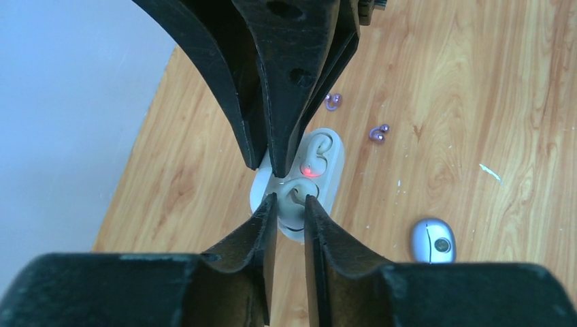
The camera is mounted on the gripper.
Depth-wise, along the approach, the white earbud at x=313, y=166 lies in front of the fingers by 2.1 cm.
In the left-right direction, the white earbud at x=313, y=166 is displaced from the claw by 1.2 cm to the right.
